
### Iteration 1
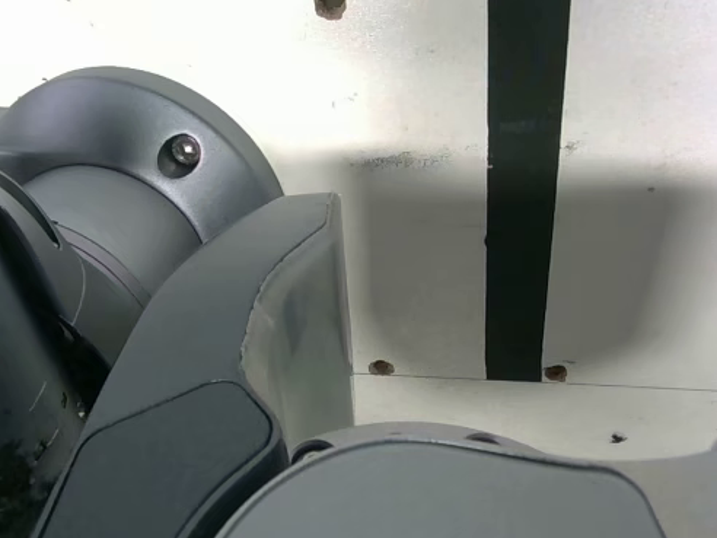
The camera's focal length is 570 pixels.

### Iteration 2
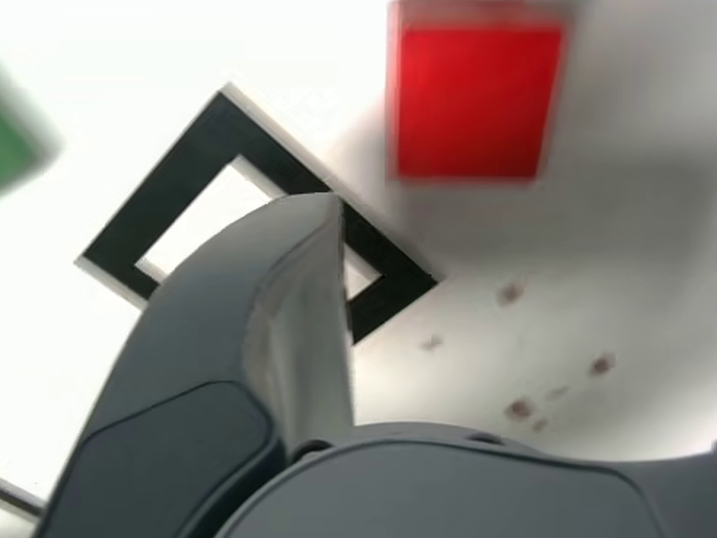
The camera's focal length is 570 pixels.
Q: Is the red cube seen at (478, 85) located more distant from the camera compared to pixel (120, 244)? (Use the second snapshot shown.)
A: no
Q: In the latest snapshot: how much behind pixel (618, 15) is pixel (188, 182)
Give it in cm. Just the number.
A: 3.6
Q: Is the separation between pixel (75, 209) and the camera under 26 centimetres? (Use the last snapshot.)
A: yes
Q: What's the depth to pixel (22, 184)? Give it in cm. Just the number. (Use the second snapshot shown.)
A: 20.2
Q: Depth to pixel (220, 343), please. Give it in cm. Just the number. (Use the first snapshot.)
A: 8.0
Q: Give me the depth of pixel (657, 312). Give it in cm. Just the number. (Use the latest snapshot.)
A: 22.3
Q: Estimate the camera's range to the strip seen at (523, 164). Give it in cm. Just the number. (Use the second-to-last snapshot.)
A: 16.7
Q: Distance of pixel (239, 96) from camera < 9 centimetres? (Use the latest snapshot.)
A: no
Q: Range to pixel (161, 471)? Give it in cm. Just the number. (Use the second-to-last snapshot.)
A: 6.5
